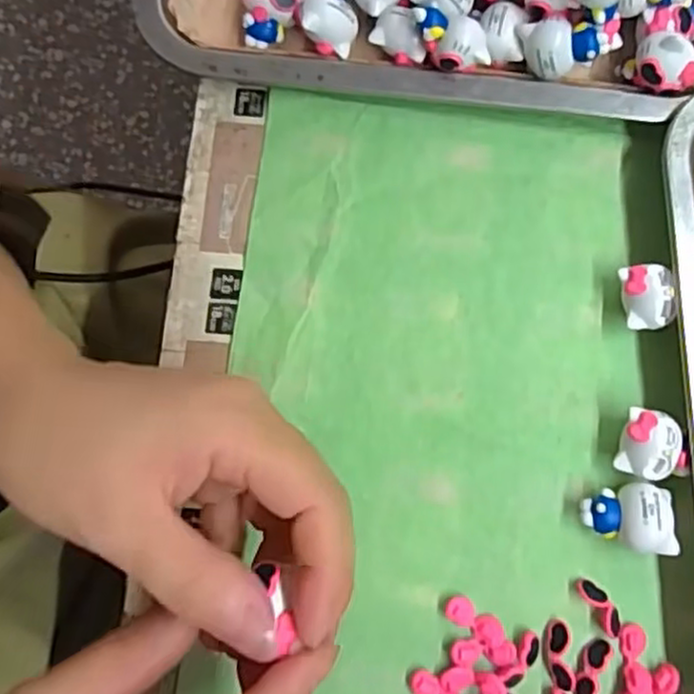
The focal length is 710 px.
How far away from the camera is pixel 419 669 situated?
0.272 metres

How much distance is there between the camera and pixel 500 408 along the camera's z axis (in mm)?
284

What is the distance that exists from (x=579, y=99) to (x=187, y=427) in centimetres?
20.5

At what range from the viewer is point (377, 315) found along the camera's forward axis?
0.962 feet

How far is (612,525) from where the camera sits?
263 millimetres

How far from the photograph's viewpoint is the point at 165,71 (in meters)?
1.123

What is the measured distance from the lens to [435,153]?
300 millimetres

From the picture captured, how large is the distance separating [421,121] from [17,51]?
3.692 feet

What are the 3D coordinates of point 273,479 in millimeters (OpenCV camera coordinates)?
(-19, 34, 198)

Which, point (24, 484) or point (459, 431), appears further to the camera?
point (459, 431)

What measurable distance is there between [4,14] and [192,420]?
4.163 ft

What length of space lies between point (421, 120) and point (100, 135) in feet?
3.193

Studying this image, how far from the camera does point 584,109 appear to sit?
11.12 inches

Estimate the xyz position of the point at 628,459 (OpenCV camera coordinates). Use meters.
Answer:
(0.107, 0.041, 0.264)

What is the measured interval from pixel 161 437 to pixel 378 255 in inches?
5.26

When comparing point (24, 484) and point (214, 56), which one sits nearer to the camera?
point (24, 484)

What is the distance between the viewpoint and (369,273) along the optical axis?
0.296 m

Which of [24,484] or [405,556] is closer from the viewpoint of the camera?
[24,484]

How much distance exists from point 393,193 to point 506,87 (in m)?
0.064

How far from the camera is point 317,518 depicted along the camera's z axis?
7.76 inches

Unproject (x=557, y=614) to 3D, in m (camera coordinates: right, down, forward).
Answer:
(0.081, 0.100, 0.272)
